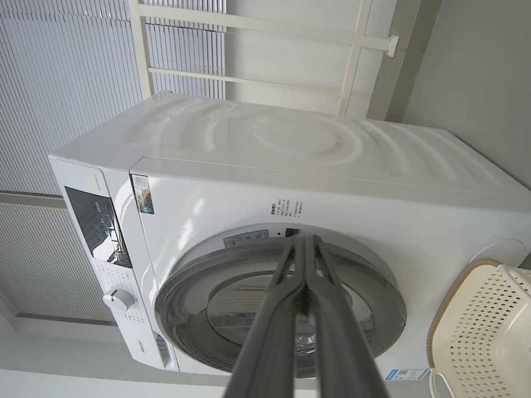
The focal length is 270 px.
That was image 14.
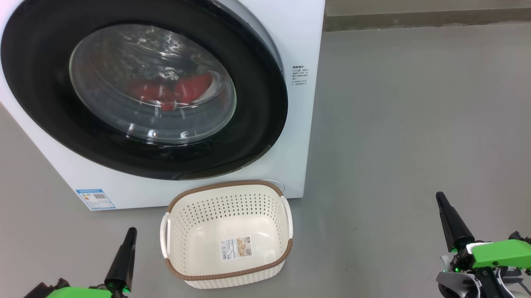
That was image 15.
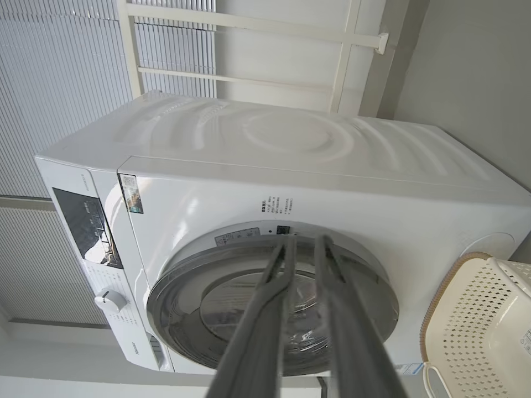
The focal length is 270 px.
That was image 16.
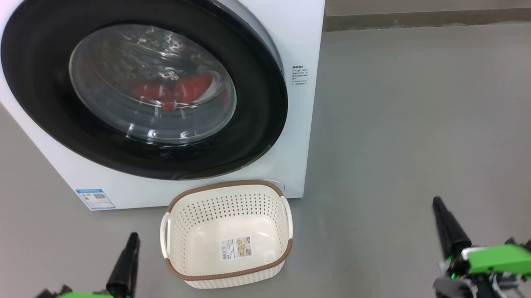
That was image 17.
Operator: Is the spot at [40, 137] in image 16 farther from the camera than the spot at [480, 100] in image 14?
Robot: yes
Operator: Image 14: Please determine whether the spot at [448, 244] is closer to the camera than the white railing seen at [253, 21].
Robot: yes
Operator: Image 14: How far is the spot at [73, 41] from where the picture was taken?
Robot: 108.1 centimeters
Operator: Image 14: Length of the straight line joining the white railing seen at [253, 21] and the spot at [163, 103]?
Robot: 58.2 centimeters
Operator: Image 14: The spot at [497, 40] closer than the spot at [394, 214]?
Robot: no
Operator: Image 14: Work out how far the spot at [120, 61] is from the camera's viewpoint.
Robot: 111.2 centimeters
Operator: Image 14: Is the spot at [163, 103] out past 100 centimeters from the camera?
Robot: no
